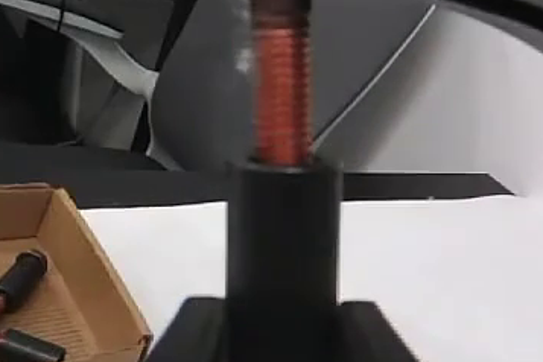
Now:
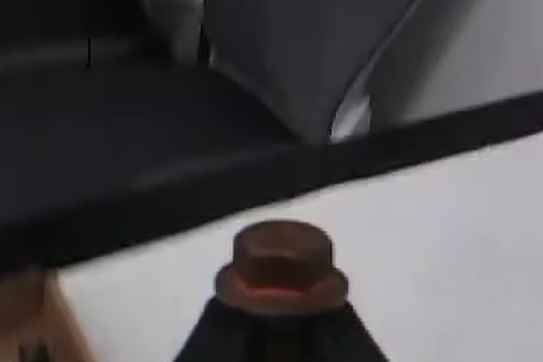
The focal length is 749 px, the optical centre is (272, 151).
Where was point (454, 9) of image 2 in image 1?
[390, 115]
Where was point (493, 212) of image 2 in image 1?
[440, 241]
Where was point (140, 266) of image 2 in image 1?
[130, 220]
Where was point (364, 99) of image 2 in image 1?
hidden
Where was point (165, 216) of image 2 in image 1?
[150, 192]
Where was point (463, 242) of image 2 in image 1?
[417, 256]
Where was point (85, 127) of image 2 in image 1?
hidden
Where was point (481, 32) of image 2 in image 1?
[414, 134]
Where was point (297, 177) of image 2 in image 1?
hidden
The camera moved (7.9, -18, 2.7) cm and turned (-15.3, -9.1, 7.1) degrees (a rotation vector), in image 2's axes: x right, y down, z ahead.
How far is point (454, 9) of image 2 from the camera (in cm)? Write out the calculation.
Match in image 1: (390, 115)
Lens distortion: small
Corrected for the turn = (390, 115) rotated by (15.3, 9.1, -7.1) degrees = (507, -123)
Disparity in y = -123 - 9 = -132 px
Pixels from centre = -123 - 151 = -274 px
Depth = (focal length * move down - pixels from centre * move ahead) / disparity = (749 * (-18) - (-274) * 2.7) / (-132) = (-13482 - (-739.8)) / (-132) = -12742.2 / (-132) = 96.5 cm
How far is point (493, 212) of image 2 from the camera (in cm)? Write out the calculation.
Match in image 1: (440, 241)
Lens distortion: small
Corrected for the turn = (440, 241) rotated by (15.3, 9.1, -7.1) degrees = (571, 9)
Disparity in y = 9 - 212 = -203 px
Pixels from centre = 9 - 151 = -142 px
Depth = (focal length * move down - pixels from centre * move ahead) / disparity = (749 * (-18) - (-142) * 2.7) / (-203) = (-13482 - (-383.4)) / (-203) = -13098.6 / (-203) = 64.5 cm
